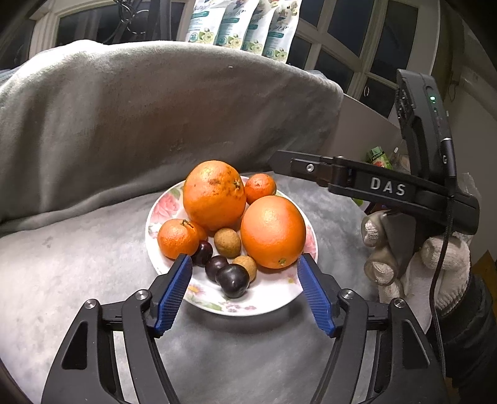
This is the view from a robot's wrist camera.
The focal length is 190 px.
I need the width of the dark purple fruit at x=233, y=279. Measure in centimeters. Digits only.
2.4

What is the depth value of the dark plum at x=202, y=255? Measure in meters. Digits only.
0.170

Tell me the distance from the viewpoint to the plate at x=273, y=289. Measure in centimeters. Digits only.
16.0

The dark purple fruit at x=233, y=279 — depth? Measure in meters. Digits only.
0.141

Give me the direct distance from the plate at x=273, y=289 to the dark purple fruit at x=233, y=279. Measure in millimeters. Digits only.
43

